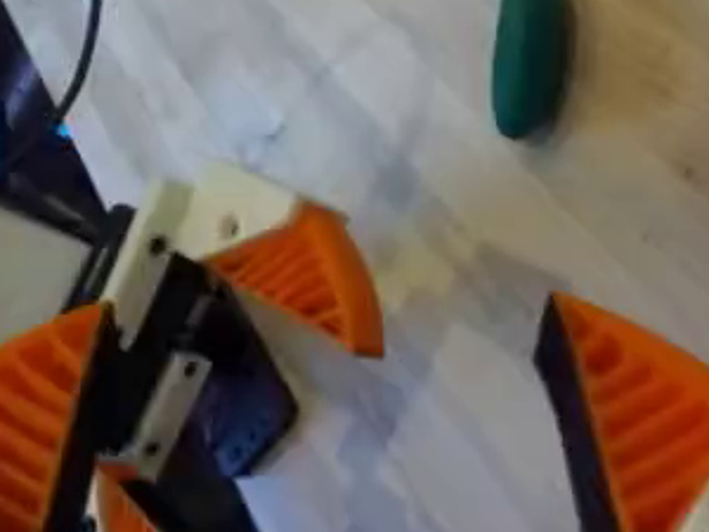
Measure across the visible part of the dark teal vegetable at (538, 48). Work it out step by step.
Real size ≈ 3.9 cm
Edges: (492, 43), (572, 52)
Apparent size = √((572 - 492)² + (52 - 43)²) = 81 px
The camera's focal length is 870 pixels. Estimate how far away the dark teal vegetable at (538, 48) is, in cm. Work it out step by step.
Depth = focal length · real size / apparent size = 870 · 3.9 / 81 = 41.9 cm
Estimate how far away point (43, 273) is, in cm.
33.8
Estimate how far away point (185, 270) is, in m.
0.353
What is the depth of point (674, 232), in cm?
38.1
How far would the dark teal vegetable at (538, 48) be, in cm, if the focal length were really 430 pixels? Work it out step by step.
Depth = focal length · real size / apparent size = 430 · 3.9 / 81 = 20.7 cm
